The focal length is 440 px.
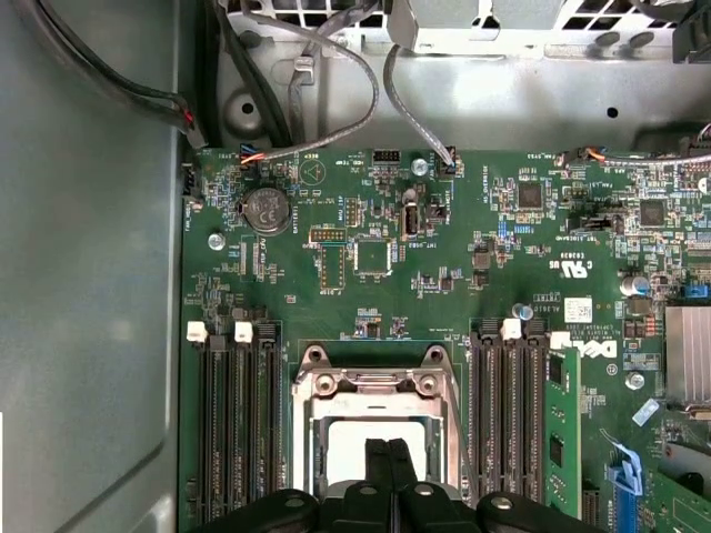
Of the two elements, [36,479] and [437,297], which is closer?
[36,479]

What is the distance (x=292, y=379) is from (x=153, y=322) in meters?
0.065

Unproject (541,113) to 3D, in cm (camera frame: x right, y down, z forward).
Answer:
(9.4, -8.1, 22.2)

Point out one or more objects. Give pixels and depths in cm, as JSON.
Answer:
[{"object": "cpu", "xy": [348, 450], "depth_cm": 19.4}]

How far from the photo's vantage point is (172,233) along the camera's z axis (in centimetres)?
20.0

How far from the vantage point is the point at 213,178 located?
0.207 metres

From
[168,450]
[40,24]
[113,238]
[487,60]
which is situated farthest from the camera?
[487,60]

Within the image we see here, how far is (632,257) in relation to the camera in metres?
0.205

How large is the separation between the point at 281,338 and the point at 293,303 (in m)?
0.017

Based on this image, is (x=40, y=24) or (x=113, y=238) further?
(x=113, y=238)

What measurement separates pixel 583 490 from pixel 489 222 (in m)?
0.126

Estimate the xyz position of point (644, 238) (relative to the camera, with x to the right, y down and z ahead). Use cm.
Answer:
(13.6, -1.6, 20.5)

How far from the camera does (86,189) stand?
0.446 feet

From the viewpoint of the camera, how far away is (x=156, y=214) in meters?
0.185

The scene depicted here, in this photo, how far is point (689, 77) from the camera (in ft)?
0.729

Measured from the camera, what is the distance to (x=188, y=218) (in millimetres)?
206

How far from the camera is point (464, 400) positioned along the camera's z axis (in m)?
0.201

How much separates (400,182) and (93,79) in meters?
0.127
